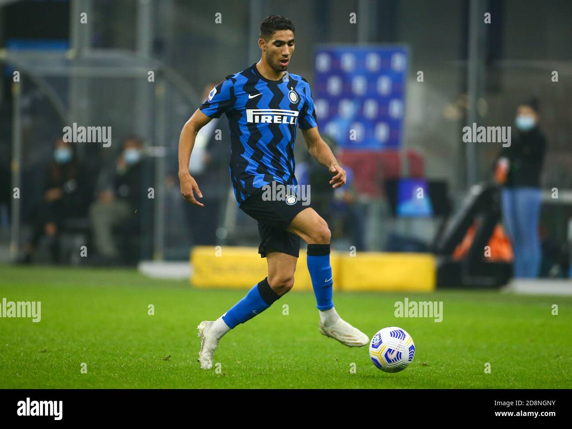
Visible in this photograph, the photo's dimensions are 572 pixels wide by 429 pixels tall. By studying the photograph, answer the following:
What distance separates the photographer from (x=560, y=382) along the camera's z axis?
18.4 feet

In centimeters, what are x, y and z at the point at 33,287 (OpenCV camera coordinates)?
(-311, 90, 1150)

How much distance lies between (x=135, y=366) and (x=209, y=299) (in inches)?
189

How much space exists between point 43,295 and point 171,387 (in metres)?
5.85

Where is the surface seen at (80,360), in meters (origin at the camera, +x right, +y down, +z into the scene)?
(-1.34, 0.95, 6.09)

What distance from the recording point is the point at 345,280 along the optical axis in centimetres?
1231

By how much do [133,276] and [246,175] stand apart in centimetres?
845

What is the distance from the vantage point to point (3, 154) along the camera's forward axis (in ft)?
54.7

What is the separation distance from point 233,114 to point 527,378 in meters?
2.49

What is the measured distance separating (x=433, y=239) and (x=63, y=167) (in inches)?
243

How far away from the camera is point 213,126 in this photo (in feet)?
46.7

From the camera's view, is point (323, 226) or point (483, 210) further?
point (483, 210)

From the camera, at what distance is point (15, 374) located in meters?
5.48

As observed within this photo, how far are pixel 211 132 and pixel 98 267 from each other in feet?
10.1

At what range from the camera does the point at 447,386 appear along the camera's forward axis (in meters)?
5.40

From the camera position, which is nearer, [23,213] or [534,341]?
[534,341]

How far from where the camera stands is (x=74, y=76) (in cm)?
1606

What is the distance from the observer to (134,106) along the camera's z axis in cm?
1624

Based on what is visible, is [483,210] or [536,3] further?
[536,3]

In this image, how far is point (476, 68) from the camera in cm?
1580

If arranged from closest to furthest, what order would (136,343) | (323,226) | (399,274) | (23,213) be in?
1. (323,226)
2. (136,343)
3. (399,274)
4. (23,213)

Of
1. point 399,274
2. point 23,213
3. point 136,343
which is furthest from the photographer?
point 23,213

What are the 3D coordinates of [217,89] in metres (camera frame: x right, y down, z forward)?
(-0.44, -0.80, 5.93)
